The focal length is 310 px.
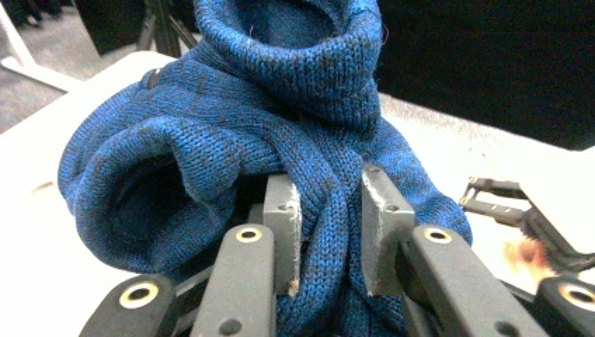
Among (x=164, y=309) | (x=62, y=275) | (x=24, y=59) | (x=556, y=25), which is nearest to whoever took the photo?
(x=164, y=309)

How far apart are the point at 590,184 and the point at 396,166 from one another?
0.585 feet

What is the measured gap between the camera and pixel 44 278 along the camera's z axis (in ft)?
0.77

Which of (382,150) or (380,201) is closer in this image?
(380,201)

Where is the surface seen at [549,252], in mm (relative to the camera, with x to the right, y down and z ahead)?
(193, 64, 231)

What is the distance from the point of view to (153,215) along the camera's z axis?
109 millimetres

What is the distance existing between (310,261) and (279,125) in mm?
42

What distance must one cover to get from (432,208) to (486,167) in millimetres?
344

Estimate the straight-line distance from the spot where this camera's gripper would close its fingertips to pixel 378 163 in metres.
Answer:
0.02

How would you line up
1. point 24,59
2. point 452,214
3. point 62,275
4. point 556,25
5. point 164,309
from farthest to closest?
point 24,59 > point 556,25 > point 62,275 > point 452,214 > point 164,309

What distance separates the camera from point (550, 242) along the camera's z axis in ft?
0.75

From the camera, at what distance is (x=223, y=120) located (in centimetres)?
9.4

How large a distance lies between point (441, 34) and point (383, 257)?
101.4cm

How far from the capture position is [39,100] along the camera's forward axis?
1.36 m

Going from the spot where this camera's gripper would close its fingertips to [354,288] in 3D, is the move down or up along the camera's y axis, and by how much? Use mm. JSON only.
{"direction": "down", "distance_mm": 29}

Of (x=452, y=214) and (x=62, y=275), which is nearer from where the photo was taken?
(x=452, y=214)

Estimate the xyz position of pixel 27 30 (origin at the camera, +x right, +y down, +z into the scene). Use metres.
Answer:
(-1.550, -0.795, 1.738)

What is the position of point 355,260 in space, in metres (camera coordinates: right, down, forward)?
(0.018, 0.028, 0.093)

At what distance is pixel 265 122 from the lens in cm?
9.4

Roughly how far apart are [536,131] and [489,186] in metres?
0.87

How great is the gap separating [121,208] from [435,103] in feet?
3.63

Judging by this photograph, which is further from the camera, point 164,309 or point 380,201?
point 380,201

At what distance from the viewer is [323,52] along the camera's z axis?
0.08m

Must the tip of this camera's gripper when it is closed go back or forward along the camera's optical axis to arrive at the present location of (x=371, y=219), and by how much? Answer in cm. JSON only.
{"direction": "back", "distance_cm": 2.8}

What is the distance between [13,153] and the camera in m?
0.31

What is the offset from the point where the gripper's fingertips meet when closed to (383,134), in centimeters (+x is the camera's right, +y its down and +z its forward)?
(2.7, -2.2, 1.7)

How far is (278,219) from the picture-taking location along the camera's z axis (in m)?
0.08
